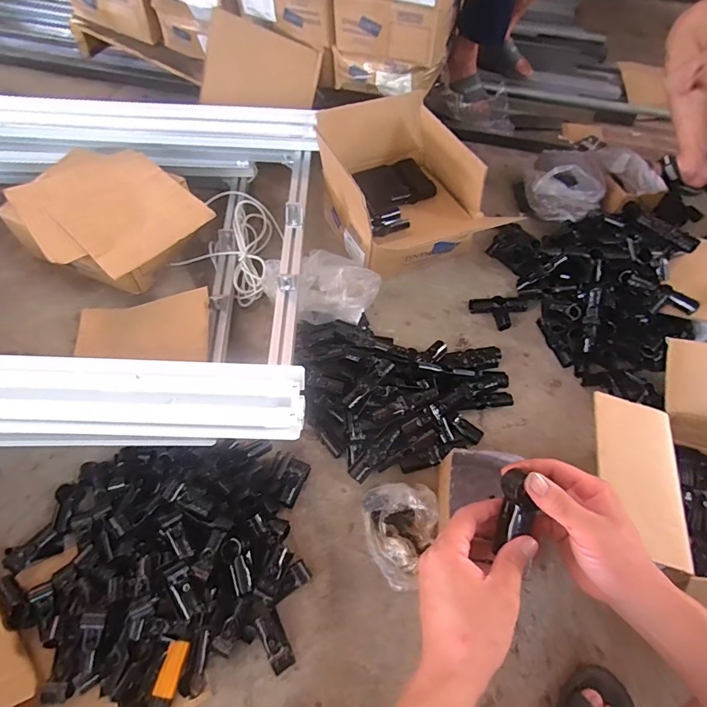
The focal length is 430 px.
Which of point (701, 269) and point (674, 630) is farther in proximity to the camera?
point (701, 269)

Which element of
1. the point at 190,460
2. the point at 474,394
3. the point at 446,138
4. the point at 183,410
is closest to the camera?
the point at 183,410

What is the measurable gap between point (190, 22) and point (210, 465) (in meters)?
1.376

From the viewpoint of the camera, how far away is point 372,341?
923mm

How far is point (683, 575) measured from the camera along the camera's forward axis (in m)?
0.614

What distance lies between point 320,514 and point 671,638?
533 millimetres

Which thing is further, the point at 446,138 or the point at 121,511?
the point at 446,138

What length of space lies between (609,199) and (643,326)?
0.463 meters

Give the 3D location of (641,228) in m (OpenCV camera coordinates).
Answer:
(0.665, -0.288, 0.991)

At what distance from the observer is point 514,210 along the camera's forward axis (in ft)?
4.078

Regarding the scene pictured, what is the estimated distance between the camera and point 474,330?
0.999m

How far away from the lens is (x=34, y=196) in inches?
38.36

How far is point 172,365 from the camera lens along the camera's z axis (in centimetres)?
68.9

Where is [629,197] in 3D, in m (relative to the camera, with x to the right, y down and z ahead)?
(0.745, -0.421, 1.159)

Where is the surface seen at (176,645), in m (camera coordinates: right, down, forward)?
(-0.266, 0.438, 0.643)

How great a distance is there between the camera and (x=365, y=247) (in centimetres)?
98.6

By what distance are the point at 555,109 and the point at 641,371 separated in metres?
1.114

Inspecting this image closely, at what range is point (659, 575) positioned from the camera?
35.8cm

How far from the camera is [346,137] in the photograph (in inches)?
42.94

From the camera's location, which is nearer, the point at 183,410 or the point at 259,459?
the point at 183,410

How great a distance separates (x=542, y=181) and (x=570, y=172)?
8.8cm

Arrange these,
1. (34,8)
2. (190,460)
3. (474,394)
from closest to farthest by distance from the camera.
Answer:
(190,460) → (474,394) → (34,8)

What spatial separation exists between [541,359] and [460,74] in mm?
1045
